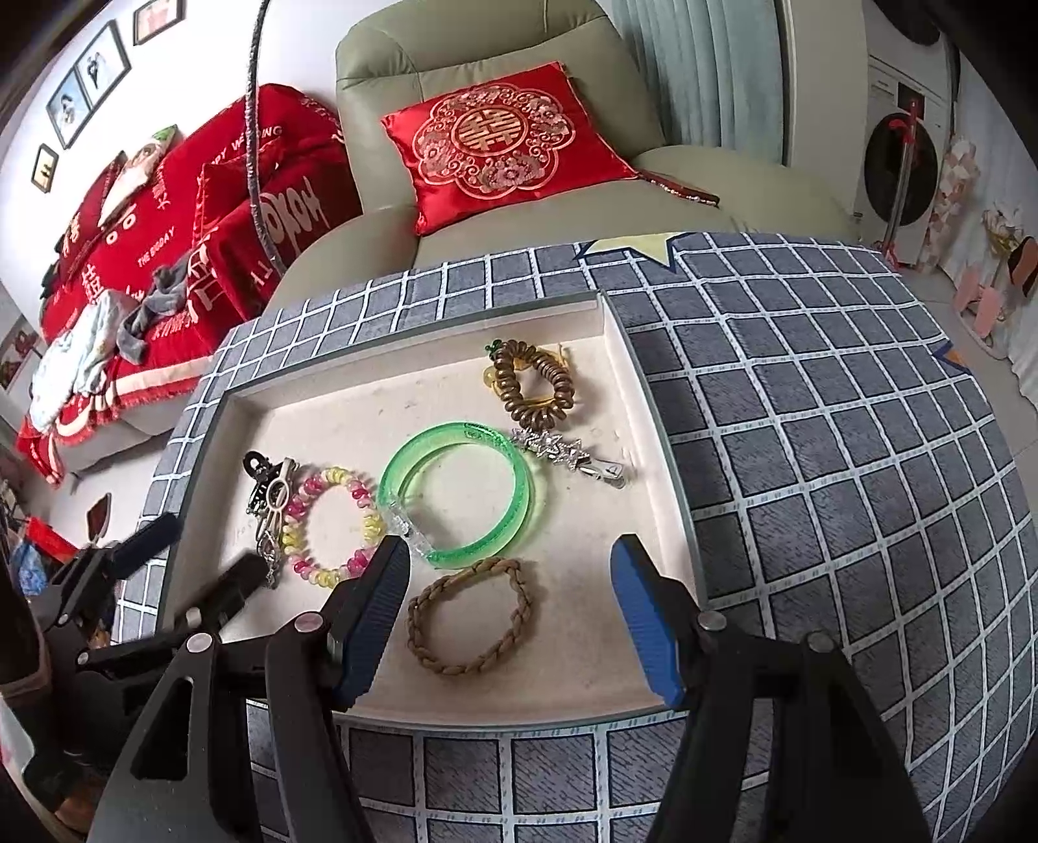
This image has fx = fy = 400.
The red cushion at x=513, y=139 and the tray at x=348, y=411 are 63.6 centimetres apart.
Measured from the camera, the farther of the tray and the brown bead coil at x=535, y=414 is the tray.
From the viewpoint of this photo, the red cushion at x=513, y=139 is 57.6 centimetres away.
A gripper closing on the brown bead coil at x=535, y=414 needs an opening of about 4.1 centimetres.
